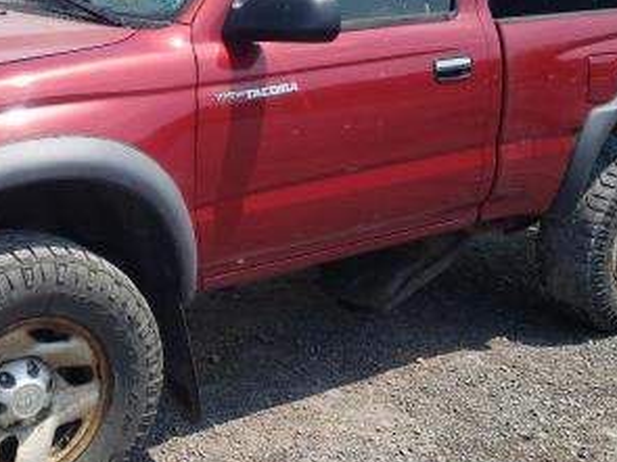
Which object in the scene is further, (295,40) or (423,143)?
(423,143)

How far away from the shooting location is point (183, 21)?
3.27m

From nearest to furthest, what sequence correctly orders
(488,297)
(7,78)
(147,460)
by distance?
(7,78) → (147,460) → (488,297)

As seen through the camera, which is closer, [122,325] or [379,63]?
[122,325]

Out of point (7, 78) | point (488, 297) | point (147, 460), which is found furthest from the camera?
point (488, 297)

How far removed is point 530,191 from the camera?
14.4ft

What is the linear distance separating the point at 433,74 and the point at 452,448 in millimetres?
1258

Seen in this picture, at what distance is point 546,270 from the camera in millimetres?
4707

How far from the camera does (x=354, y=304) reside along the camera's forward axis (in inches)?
175

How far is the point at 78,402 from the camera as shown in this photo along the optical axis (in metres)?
3.14

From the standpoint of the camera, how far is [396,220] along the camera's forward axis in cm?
396

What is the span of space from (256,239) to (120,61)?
761 mm

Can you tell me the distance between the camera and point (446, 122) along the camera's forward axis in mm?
3919

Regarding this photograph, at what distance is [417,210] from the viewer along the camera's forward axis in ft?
13.2

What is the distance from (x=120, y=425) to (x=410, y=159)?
4.49 feet

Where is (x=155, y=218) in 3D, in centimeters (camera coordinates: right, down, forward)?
(-44, -4, 319)

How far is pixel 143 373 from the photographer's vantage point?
10.4 feet

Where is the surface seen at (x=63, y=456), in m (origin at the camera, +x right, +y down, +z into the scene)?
(-0.69, 0.64, 3.14)

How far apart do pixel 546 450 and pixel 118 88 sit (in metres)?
1.93

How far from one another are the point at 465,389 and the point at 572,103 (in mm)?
1159

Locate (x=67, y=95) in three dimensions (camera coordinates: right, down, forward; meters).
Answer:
(-0.64, -0.36, 2.95)

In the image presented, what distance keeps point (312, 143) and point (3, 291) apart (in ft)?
3.73

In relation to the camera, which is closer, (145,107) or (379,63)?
(145,107)
